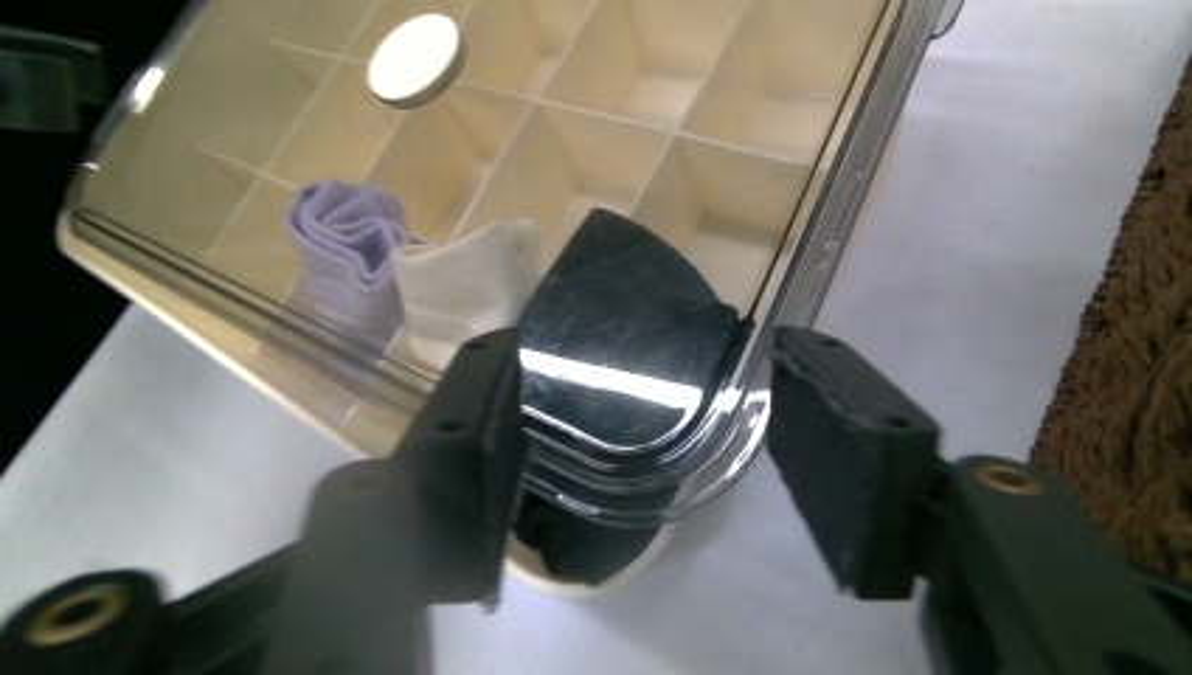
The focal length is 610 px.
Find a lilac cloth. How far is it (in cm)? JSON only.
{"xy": [344, 217], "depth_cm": 19.8}
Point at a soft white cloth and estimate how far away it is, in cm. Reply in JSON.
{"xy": [470, 277], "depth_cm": 16.9}
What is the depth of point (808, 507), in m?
0.09
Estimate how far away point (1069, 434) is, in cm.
14.7
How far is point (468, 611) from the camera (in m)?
0.21
